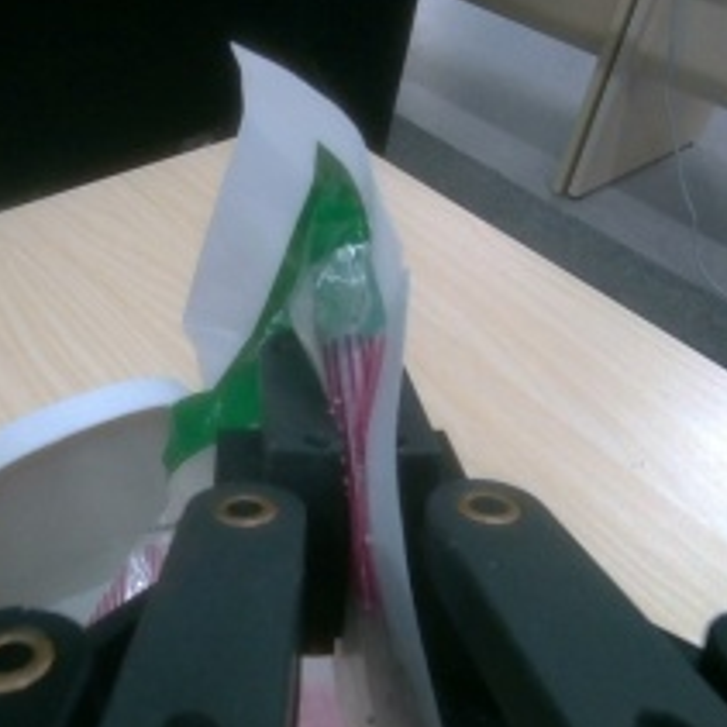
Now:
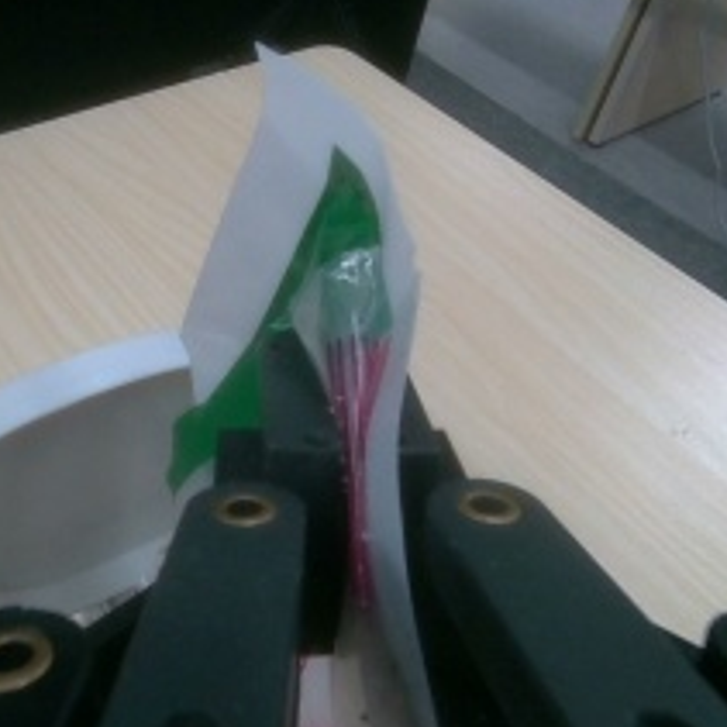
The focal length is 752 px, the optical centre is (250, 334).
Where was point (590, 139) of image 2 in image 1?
[570, 192]
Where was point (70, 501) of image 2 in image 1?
[63, 526]
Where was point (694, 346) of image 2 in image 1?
[649, 384]
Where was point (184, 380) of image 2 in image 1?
[156, 418]
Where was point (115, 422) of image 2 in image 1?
[99, 455]
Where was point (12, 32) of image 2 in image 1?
[9, 115]
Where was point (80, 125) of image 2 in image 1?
[74, 201]
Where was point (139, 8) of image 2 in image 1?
[129, 88]
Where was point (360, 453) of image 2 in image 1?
on the gripper
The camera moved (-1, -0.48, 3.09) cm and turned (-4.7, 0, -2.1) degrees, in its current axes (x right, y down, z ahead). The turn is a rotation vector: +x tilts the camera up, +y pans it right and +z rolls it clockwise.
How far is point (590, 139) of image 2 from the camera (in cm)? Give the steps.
Same point in image 1: (570, 192)
Lens distortion: small
Without the rotation = (570, 192) rotated by (4.7, 0, 2.1) degrees = (582, 139)
Disparity in x = 582 − 590 = -8 px, too small to triangulate
Estimated depth ≈ 171.4 cm
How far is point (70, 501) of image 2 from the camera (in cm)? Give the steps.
Same point in image 1: (63, 526)
Lens distortion: small
Without the rotation = (63, 526) rotated by (4.7, 0, 2.1) degrees = (60, 455)
Disparity in y = 455 − 501 = -46 px
Pixels from centre = 455 − 334 = 121 px
Depth = (focal length × move down − pixels from centre × move ahead) ÷ disparity = (752 × (-0.48) − 121 × 3.09) ÷ (-46) = (-360.96 − 373.89) ÷ (-46) = -734.85 ÷ (-46) = 16.0 cm
